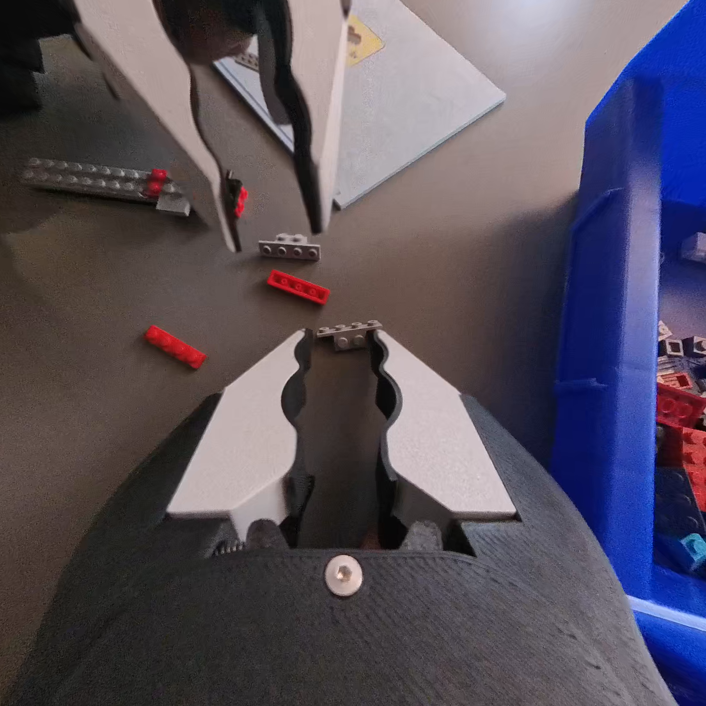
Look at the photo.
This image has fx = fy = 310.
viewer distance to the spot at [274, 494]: 6.7 centimetres.
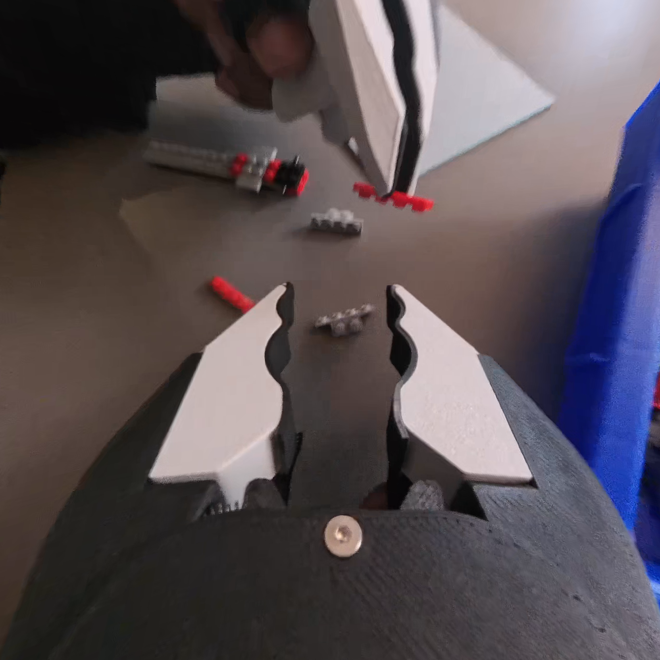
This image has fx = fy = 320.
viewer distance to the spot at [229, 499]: 6.8 centimetres.
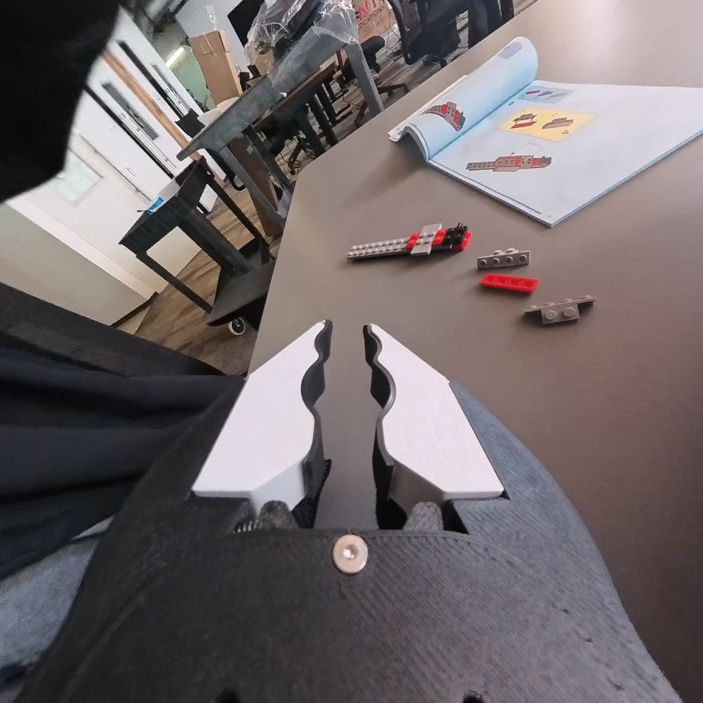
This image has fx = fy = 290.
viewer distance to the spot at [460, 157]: 30.3 centimetres.
